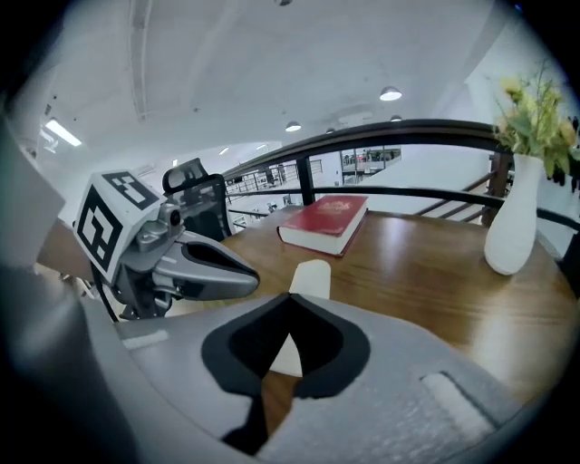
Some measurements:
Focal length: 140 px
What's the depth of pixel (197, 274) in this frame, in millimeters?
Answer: Approx. 101 mm
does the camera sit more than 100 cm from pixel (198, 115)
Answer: Yep
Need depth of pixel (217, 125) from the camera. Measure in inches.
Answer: Approx. 119.7 in
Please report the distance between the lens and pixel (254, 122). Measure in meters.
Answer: Approx. 3.532 m
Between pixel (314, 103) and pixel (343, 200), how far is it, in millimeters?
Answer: Approx. 4911 mm
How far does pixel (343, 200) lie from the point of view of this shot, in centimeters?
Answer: Approx. 41.7 cm
